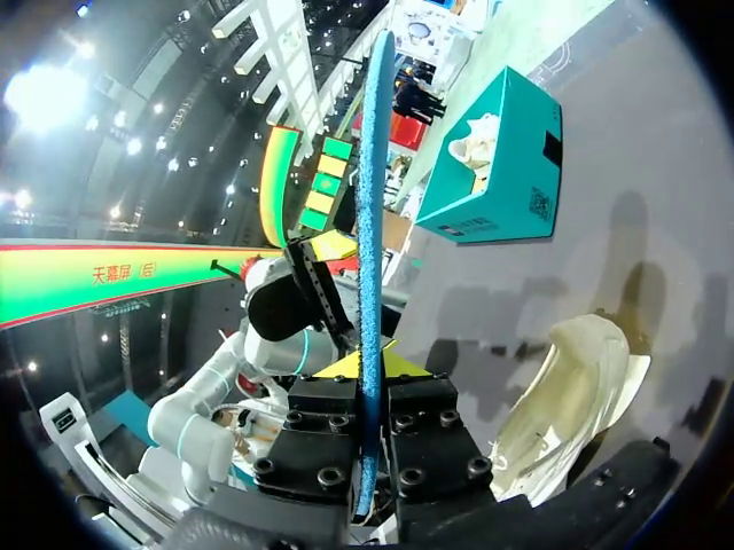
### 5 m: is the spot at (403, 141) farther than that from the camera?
Yes

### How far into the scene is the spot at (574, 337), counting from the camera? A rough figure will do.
0.1 m

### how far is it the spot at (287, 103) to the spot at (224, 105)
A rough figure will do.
2.2 m

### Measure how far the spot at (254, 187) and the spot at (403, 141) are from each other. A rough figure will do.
4.8 m

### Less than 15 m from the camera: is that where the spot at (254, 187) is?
Yes

